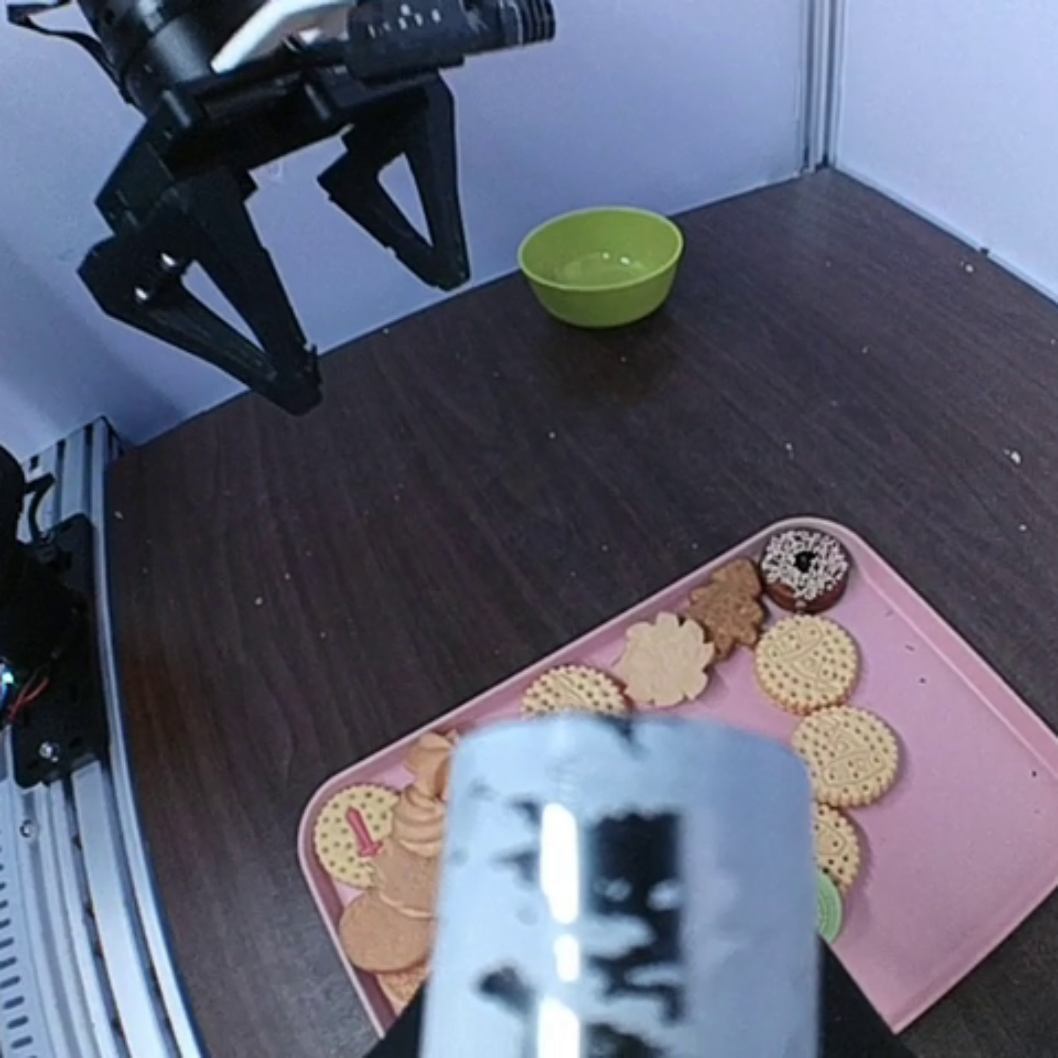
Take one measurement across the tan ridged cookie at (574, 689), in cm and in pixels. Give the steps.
Physical span ≈ 4.1 cm
Edges: (527, 691), (619, 689)
Span in pixels = √((619 - 527)² + (691 - 689)²) = 92 px
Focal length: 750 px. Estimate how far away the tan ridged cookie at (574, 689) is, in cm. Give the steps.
Distance = focal length · physical span / span in pixels = 750 · 4.1 / 92 = 33.4 cm
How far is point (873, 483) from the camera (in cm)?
40.6
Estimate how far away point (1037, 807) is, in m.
0.279
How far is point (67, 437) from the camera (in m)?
0.502
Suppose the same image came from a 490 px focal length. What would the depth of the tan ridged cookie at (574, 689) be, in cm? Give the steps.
Distance = focal length · physical span / span in pixels = 490 · 4.1 / 92 = 21.8 cm
